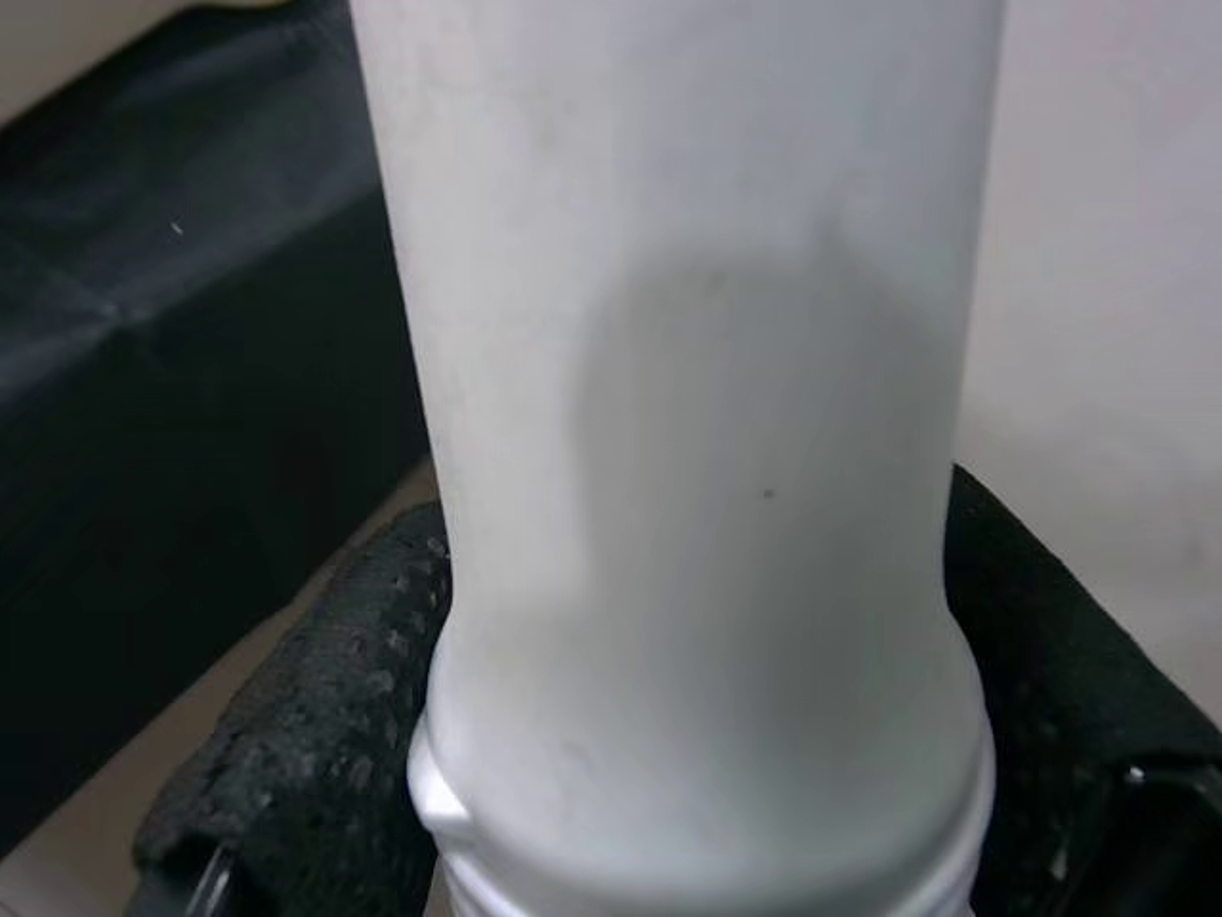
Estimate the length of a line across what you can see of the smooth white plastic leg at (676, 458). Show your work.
Physical size ≈ 4.0 cm
Opposite edges: (436, 458), (949, 458)
Size in the image = 949 − 436 = 513 px
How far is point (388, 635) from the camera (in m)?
0.07
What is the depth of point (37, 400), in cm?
15.5
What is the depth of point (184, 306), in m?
0.18
